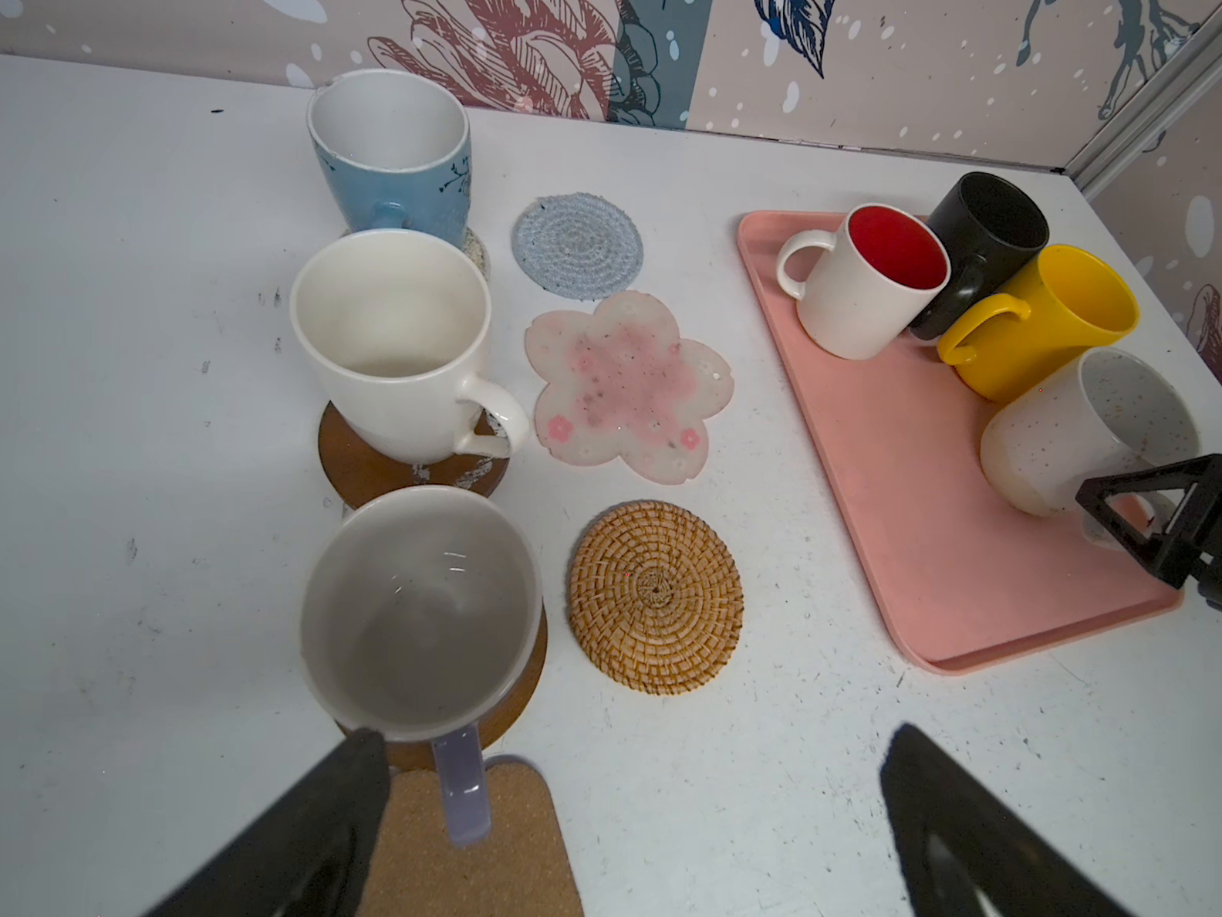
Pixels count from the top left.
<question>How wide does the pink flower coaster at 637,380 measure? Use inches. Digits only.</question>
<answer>5.7</answer>
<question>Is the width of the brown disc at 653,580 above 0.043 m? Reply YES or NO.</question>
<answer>YES</answer>
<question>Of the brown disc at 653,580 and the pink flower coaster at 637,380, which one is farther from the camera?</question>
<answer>pink flower coaster</answer>
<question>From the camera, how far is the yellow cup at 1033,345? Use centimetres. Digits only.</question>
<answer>39.0</answer>
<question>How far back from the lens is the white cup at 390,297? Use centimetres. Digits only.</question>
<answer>26.7</answer>
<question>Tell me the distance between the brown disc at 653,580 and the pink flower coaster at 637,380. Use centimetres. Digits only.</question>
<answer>13.7</answer>
